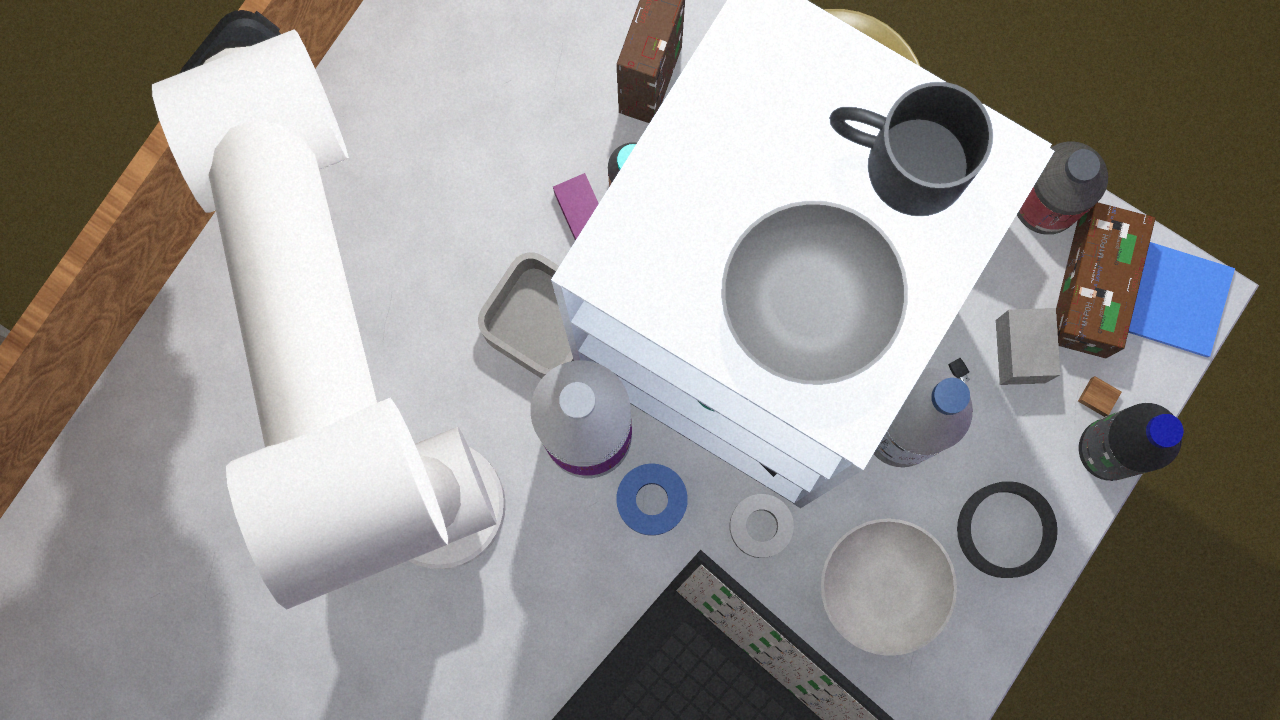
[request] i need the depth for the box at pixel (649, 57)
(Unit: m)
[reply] 1.70 m
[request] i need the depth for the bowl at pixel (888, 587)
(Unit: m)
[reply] 1.80 m
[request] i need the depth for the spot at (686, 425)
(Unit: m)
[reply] 1.81 m
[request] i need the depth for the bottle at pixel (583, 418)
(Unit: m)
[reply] 1.53 m
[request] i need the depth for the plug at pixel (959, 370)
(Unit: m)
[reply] 1.82 m
